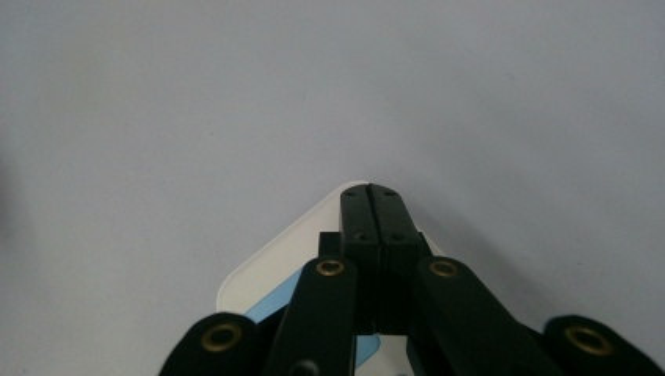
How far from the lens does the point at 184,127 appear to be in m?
0.183

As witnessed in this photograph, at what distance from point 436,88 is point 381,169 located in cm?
4.7

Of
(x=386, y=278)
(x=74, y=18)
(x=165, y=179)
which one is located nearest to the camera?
(x=386, y=278)

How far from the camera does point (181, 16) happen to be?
218mm

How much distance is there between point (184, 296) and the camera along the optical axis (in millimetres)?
147

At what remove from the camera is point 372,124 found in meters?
0.157

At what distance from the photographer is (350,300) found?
64 mm

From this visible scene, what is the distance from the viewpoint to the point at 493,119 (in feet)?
0.473

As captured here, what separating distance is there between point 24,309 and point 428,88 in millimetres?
220

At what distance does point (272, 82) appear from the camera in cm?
18.0

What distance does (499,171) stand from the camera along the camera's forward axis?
0.445ft

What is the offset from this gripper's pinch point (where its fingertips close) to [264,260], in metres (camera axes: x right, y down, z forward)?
(-0.035, 0.020, 0.021)

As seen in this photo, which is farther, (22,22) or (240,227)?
(22,22)

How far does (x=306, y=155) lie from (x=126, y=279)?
0.101m

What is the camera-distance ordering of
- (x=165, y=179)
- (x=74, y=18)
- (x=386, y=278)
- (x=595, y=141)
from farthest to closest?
(x=74, y=18), (x=165, y=179), (x=595, y=141), (x=386, y=278)

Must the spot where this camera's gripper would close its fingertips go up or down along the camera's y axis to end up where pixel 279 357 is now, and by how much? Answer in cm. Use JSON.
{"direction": "down", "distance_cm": 1.7}

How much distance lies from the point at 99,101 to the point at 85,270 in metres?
0.105

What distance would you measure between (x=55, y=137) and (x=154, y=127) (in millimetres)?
70

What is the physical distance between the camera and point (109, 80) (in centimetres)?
21.1

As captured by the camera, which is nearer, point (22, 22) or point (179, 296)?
point (179, 296)

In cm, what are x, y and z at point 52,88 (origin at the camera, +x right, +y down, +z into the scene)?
(-18.2, -6.6, 22.0)

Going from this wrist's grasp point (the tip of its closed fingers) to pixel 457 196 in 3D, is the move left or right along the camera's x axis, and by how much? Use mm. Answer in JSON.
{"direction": "right", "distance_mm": 41}

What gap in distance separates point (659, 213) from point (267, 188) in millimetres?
149

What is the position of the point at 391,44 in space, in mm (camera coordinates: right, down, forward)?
(30, -73, 171)

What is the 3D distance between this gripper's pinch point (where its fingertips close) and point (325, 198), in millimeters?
38

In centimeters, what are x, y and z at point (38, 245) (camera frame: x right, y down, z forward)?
(-15.2, 2.9, 17.6)

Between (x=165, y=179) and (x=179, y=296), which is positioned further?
(x=165, y=179)
